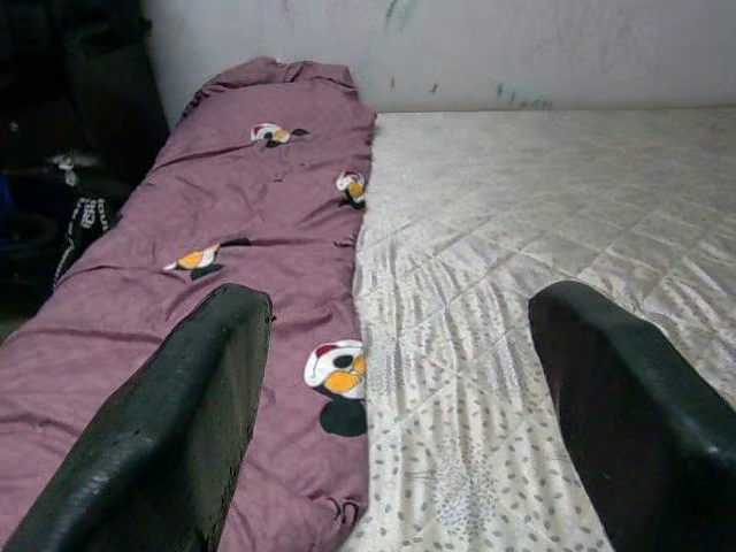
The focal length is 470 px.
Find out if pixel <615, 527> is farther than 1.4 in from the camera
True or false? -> true
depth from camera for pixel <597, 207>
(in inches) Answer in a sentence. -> In this image, the depth of pixel <597, 207> is roughly 34.7 in.
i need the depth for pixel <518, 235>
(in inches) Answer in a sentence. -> The depth of pixel <518, 235> is 31.9 in.
